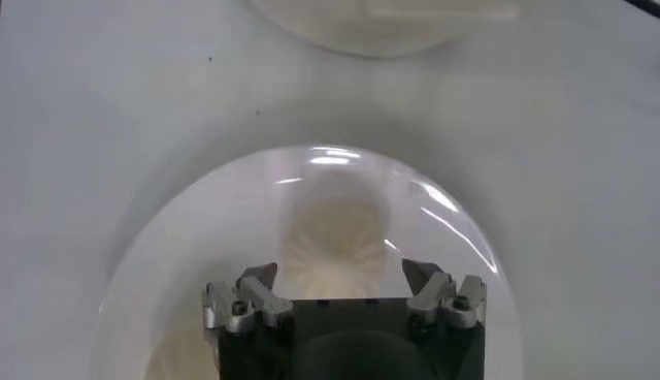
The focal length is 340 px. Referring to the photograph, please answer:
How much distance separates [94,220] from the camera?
0.260m

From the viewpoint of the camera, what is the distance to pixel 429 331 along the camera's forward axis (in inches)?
5.75

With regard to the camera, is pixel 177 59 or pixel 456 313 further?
pixel 177 59

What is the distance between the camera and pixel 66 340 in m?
0.250

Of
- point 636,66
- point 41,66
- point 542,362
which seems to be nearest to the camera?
point 41,66

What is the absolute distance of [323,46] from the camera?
0.973 ft

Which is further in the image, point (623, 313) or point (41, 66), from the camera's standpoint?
point (623, 313)

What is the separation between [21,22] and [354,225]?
0.308 metres

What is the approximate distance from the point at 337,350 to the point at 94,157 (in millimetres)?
249

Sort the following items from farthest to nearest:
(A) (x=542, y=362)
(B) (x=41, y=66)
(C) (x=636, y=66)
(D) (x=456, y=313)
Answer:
(C) (x=636, y=66)
(A) (x=542, y=362)
(B) (x=41, y=66)
(D) (x=456, y=313)

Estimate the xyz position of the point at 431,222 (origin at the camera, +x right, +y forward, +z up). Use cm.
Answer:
(8.1, 27.9, -2.2)

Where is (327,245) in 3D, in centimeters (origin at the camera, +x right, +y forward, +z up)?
(-0.4, 27.4, -3.9)

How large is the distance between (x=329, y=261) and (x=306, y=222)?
0.119 ft

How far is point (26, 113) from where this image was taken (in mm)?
261

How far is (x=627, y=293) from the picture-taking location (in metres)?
0.313

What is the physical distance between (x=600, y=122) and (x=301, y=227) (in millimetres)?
304

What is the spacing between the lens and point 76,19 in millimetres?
272

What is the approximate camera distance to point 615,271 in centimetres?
31.3

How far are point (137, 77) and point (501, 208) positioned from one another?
12.99 inches

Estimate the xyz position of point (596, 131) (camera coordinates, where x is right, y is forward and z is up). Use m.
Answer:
(0.254, 0.323, 0.062)

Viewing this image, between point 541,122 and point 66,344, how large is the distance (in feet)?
1.439

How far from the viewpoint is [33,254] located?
0.252 meters

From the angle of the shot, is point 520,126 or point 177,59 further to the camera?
point 520,126
